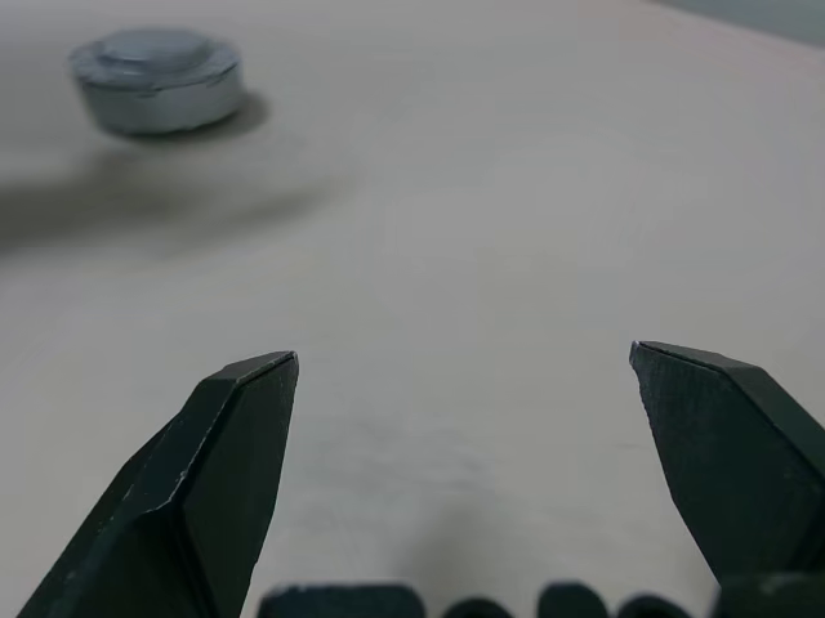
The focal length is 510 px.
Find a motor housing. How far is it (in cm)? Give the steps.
Location: (156, 80)
Edge pixels: (76, 85), (242, 77)
Size in pixels = sqrt((242 - 76)^2 + (85 - 77)^2) = 166 px
Actual size: about 8.8 cm
Distance = focal length * actual size / size in pixels = 510 * 8.8 / 166 = 27.0 cm
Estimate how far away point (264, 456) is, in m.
0.082
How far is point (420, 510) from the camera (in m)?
0.139
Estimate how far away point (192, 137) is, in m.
0.286
